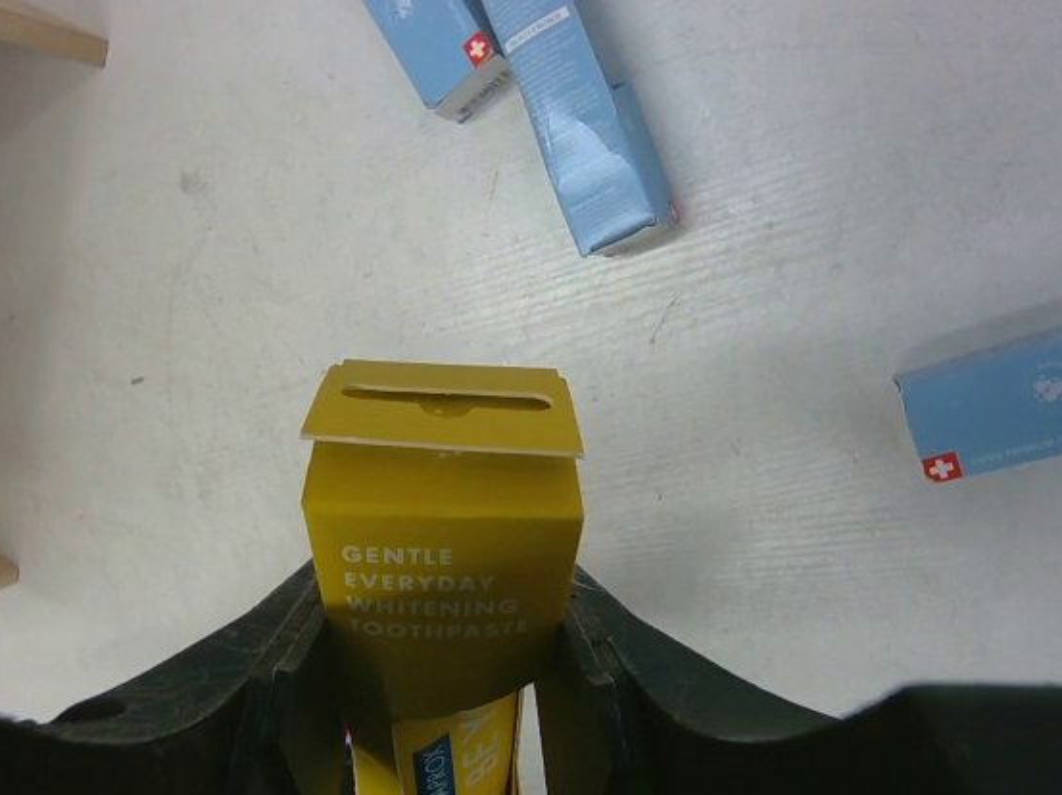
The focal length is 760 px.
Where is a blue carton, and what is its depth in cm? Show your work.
Location: (602, 162)
Opposite edges: (537, 134), (634, 97)
Span in the image = √((634 − 537)² + (134 − 97)²) = 104 px
Physical span ≈ 4.2 cm
Distance = focal length × physical span ÷ span in the image = 760 × 4.2 ÷ 104 = 30.7 cm
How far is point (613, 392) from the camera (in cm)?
33.8
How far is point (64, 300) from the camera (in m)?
0.493
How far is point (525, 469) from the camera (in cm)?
10.3
